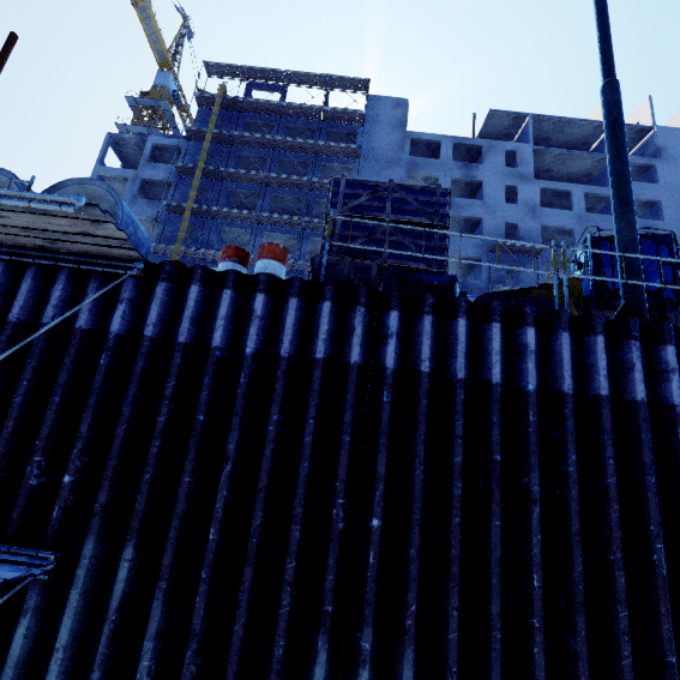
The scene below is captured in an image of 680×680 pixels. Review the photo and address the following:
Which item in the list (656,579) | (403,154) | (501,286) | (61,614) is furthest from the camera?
(403,154)

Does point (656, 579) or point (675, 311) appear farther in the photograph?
point (675, 311)

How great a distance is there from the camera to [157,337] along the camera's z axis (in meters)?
5.48

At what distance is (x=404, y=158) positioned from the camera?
36259 mm

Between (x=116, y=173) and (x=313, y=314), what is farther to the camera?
(x=116, y=173)

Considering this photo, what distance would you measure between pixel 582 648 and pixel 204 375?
5678mm

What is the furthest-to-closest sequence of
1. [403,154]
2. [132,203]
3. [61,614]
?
[403,154] > [132,203] > [61,614]

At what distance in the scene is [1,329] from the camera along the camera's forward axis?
5.48m

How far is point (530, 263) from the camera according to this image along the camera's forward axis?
33.5 meters

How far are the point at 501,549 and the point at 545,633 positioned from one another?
3.21ft

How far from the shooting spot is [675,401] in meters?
5.51

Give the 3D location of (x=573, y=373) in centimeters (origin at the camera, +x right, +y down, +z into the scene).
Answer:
(334, 48, 565)

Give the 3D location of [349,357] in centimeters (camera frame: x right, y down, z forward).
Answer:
(13, 26, 548)

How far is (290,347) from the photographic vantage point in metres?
5.49

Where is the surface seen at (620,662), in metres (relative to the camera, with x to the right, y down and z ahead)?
(3.24, 3.73, 4.53)

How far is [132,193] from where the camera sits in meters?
33.8

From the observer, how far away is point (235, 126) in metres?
36.2

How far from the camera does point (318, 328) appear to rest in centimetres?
560

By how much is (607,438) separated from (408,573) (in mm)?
3215

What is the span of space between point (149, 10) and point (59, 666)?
64136 mm

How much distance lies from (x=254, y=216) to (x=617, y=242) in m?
28.4

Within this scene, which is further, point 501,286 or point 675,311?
point 501,286

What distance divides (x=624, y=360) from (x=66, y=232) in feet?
26.3
